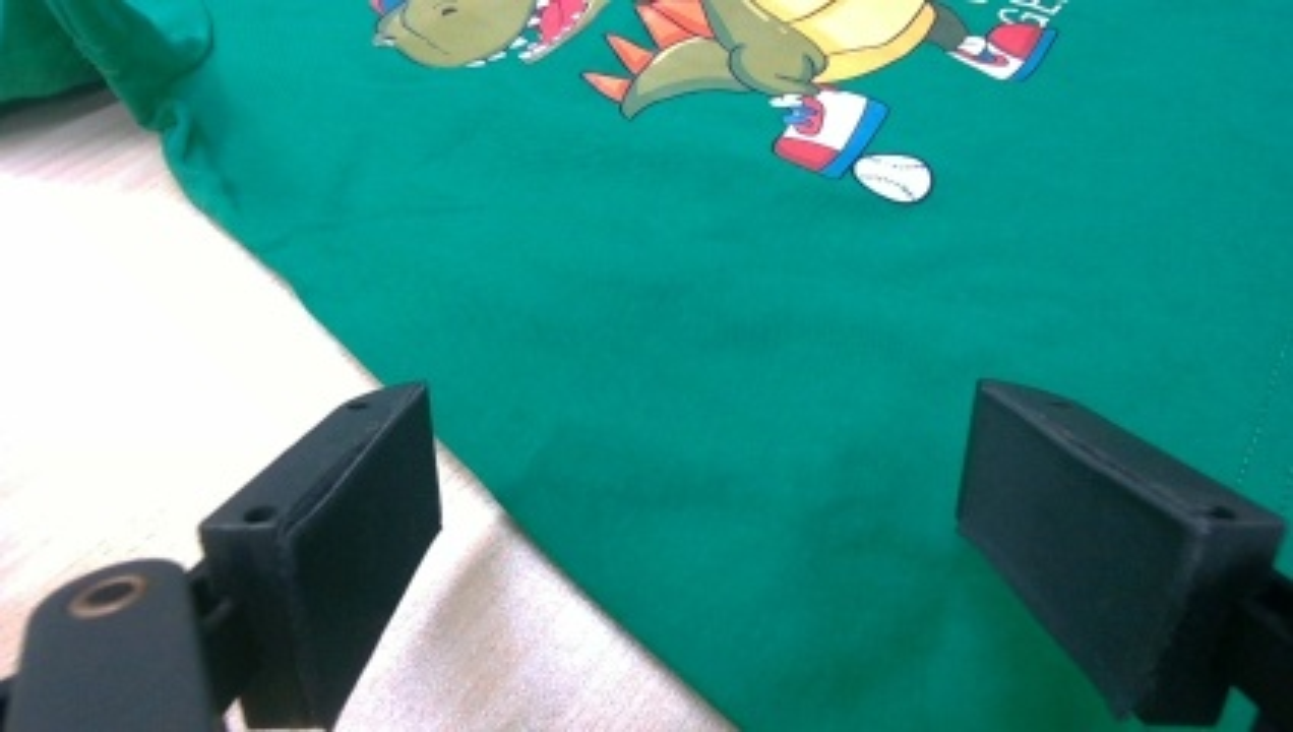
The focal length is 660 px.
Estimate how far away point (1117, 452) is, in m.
0.067
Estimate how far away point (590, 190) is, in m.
0.137
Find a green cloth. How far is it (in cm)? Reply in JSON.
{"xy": [702, 330], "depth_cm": 11.7}
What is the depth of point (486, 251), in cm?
13.1
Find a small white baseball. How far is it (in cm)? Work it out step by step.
Location: (895, 175)
Edges: (858, 179), (931, 179)
Span in pixels = 931 - 858 = 73 px
Physical span ~ 1.5 cm
Distance from the camera = focal length * physical span / span in pixels = 660 * 1.5 / 73 = 13.6 cm
